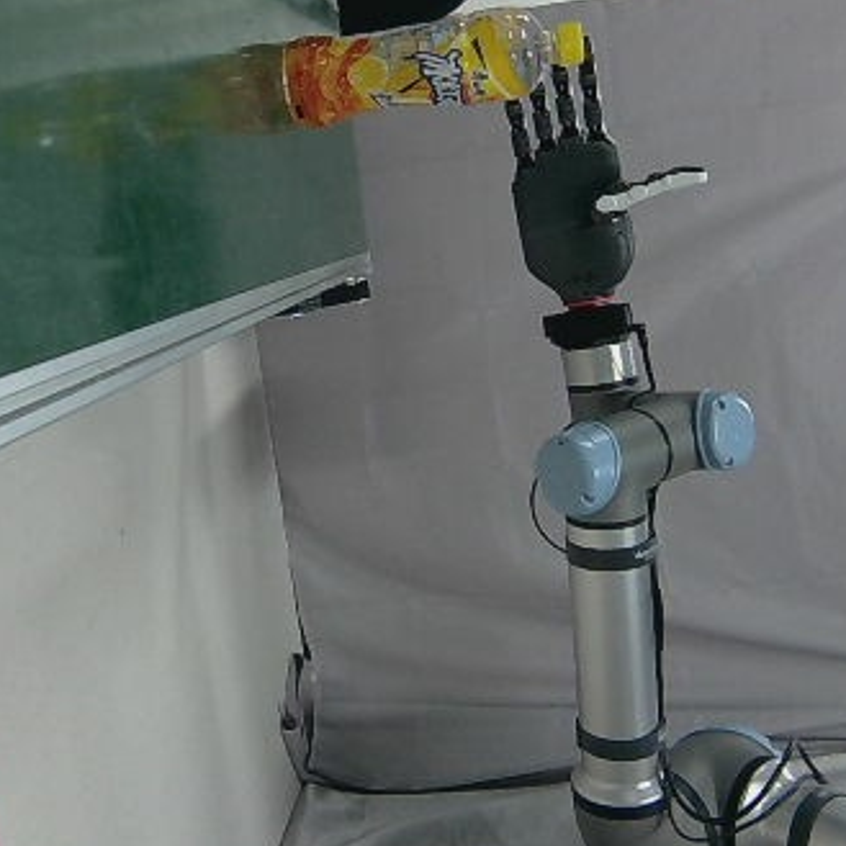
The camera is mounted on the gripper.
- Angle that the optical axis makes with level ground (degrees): 5
